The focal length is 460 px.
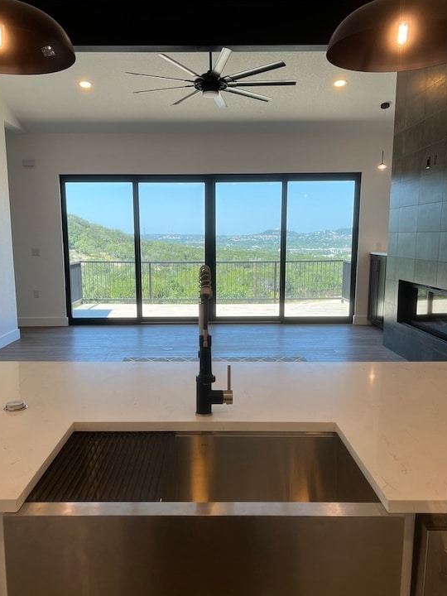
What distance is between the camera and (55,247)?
23.5 ft

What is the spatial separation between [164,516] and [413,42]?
146 cm

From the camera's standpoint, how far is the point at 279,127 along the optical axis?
702 centimetres

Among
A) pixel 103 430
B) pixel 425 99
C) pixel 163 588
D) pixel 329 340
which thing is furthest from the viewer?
pixel 329 340

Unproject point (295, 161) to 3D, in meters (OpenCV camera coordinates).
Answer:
(1.10, -2.10, 7.20)

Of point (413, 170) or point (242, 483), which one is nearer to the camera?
point (242, 483)

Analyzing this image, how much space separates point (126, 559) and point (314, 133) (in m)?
7.14

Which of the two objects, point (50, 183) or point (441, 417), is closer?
point (441, 417)

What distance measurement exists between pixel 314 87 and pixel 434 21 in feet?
16.2

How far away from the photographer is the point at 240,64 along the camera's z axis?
527 centimetres

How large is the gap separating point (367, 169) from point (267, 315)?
8.98 ft

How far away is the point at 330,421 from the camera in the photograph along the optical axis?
1.20 meters

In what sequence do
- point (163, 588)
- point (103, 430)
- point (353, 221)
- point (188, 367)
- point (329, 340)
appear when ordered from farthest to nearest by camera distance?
point (353, 221) → point (329, 340) → point (188, 367) → point (103, 430) → point (163, 588)

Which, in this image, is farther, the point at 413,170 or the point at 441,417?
the point at 413,170

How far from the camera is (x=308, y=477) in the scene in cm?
123

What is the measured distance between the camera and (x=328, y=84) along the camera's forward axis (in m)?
5.77

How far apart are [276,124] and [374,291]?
292 cm

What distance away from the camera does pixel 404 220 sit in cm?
515

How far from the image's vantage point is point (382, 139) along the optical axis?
281 inches

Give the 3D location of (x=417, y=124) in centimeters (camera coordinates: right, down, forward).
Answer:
(199, -177, 484)

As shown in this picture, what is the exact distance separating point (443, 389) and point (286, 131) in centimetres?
630

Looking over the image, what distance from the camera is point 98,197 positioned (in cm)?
729

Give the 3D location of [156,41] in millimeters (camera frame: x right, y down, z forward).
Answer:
(-577, -2176, 4009)
